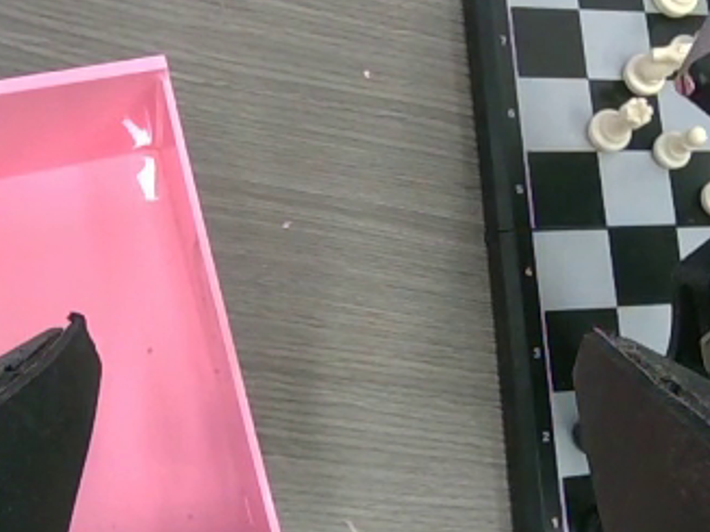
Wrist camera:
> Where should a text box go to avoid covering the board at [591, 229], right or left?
left
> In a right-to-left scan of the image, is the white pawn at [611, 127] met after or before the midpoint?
before
